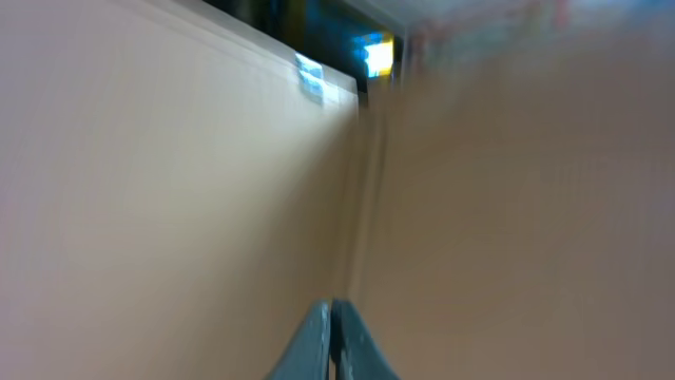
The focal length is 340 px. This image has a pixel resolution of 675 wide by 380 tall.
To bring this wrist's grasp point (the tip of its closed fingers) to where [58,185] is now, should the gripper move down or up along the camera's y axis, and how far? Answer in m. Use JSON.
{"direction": "up", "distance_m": 0.038}

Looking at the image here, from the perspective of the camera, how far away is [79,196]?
0.326m

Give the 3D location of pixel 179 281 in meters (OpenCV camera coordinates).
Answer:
(-0.176, 0.105, 0.389)

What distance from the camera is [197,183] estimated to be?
39.8 centimetres

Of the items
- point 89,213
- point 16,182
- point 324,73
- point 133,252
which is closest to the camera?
point 16,182

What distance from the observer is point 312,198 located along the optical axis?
0.508m

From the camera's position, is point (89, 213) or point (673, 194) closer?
point (673, 194)

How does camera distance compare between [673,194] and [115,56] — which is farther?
[115,56]

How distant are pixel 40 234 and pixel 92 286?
0.067 m

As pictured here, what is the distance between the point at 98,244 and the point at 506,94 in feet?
1.532

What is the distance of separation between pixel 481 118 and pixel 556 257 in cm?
17.7

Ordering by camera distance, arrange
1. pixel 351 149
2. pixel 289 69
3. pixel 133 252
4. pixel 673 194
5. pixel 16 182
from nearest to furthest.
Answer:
pixel 673 194, pixel 16 182, pixel 133 252, pixel 289 69, pixel 351 149

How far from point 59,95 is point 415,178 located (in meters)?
0.405

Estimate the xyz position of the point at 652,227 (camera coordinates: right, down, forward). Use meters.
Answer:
(0.266, 0.032, 0.283)

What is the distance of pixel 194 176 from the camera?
15.55 inches

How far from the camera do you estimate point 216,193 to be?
414 millimetres

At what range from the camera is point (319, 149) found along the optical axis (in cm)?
51.1

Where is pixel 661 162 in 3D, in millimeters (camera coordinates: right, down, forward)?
(275, -23, 284)

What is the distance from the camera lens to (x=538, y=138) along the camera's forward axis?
36.0 centimetres

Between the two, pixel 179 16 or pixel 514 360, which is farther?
pixel 179 16

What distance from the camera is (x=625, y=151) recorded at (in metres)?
0.302

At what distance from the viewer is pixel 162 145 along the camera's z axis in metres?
0.372

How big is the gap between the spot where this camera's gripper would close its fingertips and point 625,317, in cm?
32.0

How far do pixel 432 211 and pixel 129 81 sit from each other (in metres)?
0.379

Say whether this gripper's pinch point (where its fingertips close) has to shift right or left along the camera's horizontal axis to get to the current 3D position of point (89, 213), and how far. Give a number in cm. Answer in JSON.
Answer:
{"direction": "left", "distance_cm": 23.9}

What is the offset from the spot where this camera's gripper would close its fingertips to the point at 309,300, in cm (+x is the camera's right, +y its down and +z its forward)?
(-3.6, 13.1, 41.5)

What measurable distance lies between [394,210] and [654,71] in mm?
304
